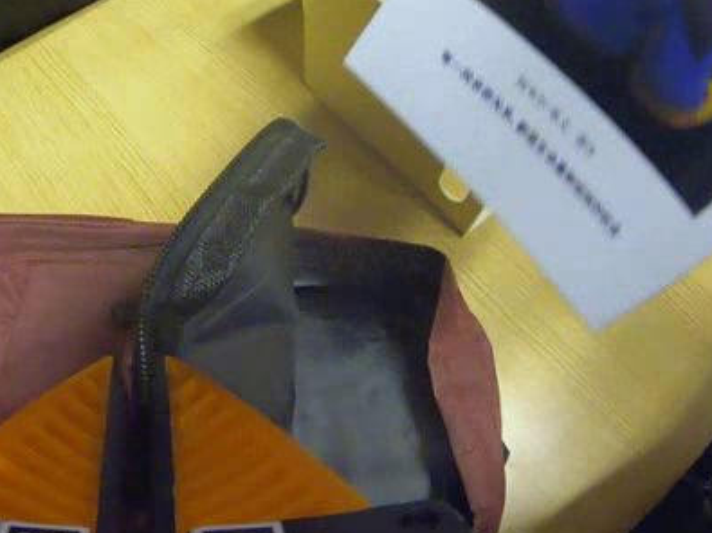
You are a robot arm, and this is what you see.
Distance of the maroon schoolbag at 0,325 from the lens?
30.4 cm
Q: distance between the maroon schoolbag at 0,325 and point 543,431?
39.5 cm
How far into the scene is point 350,433, counting from the camera?
32.8 cm
What's the z-distance of point 119,260 from the camera?
34.8 cm
